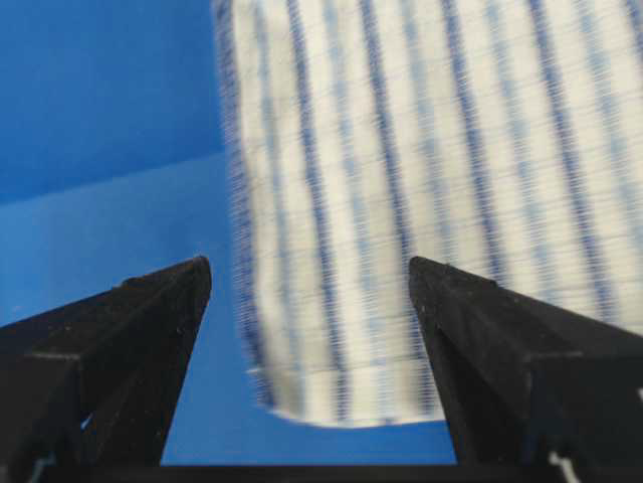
### Roughly how far is pixel (x=263, y=432) from pixel (x=319, y=84) in the actual scene (inches)?
Close to 4.6 in.

### depth of pixel (x=319, y=84)
Report lengths in inches.
Pixel (x=319, y=84) sits about 8.6 in away.

### depth from camera for pixel (x=326, y=143)
Report lengths in inches.
It's about 8.4 in away.

### Please compute the straight-line distance between pixel (x=607, y=219) and pixel (x=192, y=287). Report lengths in inches.
They're about 4.7 in apart.

### Tell me the depth offset from pixel (x=192, y=287) to pixel (x=607, y=219). Report lengths in inches.
Pixel (x=607, y=219) is 1.8 in farther back.

